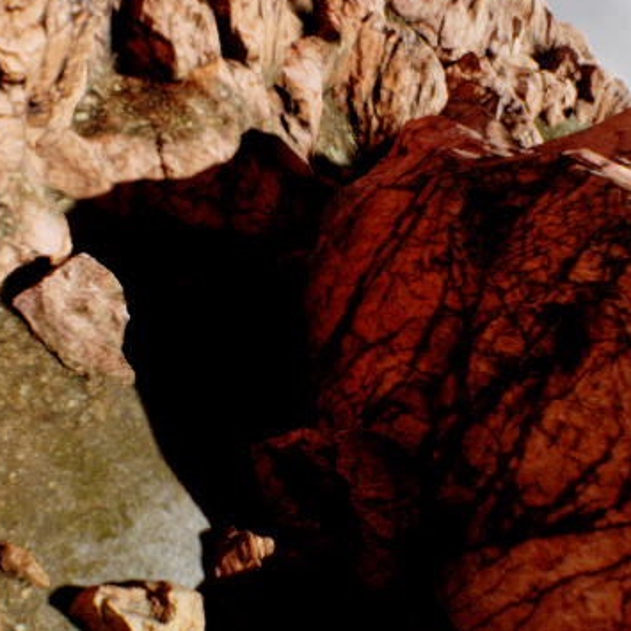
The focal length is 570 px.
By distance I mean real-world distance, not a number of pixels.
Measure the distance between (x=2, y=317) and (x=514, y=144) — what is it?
33678mm

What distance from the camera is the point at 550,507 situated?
1478 centimetres

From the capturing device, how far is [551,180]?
683 inches

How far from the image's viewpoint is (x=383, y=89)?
38088mm

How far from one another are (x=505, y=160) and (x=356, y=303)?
277 inches

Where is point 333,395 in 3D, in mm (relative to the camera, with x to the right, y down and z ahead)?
(624, 2506, 18378)

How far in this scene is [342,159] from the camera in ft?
115

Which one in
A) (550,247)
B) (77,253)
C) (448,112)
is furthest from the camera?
(448,112)

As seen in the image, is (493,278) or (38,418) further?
(493,278)

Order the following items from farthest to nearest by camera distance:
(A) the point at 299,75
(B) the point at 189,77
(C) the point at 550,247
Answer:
1. (A) the point at 299,75
2. (B) the point at 189,77
3. (C) the point at 550,247

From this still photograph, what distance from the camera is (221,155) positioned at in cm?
2254

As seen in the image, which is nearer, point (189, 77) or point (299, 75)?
point (189, 77)

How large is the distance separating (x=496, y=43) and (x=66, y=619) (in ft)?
222

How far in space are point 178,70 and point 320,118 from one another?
46.4 ft

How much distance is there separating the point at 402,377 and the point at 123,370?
764cm

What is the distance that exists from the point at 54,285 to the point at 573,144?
39.4 m

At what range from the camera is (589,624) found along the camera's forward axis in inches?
530

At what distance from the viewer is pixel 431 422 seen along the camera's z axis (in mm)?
16171

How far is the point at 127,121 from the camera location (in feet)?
69.7

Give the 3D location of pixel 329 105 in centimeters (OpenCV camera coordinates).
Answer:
(102, -1393, 3684)

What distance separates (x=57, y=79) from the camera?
15.8 meters

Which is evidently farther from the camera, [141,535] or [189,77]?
[189,77]

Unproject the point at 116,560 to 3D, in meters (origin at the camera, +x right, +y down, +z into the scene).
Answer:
(-3.88, 4.79, 11.75)
